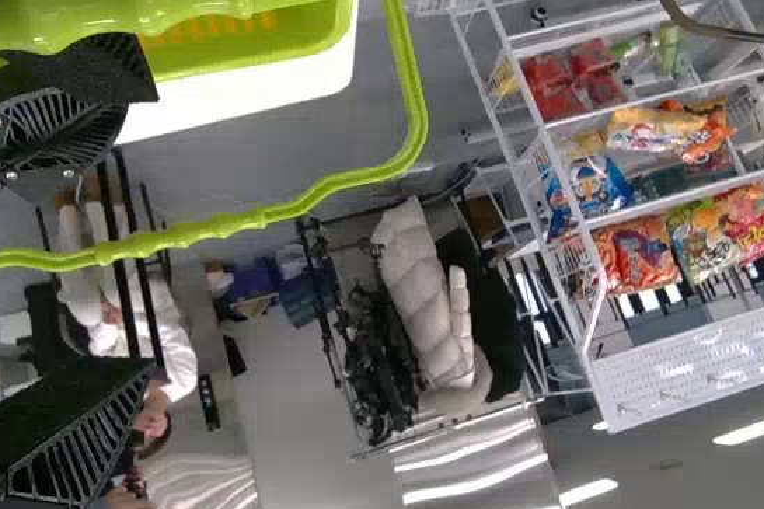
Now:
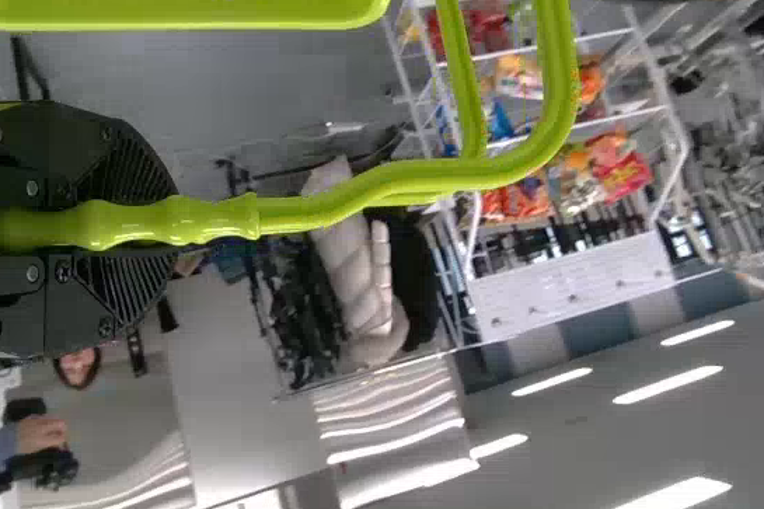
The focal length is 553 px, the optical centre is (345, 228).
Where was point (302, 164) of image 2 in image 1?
[370, 206]
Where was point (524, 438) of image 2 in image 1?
[614, 484]
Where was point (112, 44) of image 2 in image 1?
hidden
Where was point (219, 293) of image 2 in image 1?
[287, 336]
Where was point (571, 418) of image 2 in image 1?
[665, 461]
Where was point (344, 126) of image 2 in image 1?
[415, 168]
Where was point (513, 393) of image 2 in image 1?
[595, 426]
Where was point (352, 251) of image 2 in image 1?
[429, 296]
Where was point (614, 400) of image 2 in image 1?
[716, 440]
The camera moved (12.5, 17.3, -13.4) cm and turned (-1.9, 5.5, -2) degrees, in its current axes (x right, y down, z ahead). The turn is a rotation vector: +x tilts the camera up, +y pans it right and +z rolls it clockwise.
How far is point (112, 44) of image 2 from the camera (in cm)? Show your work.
In image 1: hidden, so can't triangulate
Depth by eye ≈ 221.2 cm
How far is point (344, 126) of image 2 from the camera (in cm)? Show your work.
In image 1: (415, 168)
Lens distortion: small
Without the rotation = (415, 168) rotated by (1.9, -5.5, 2) degrees = (364, 151)
Parallax in y = 151 - 126 = 25 px
Pixels from centre = 151 - 228 = -77 px
Depth = (focal length × move down - pixels from centre × move ahead) / parallax = (553 × 17.3 - (-77) × (-13.4)) / 25 = (9566.9 - 1031.8) / 25 = 8535.1 / 25 = 341.4 cm
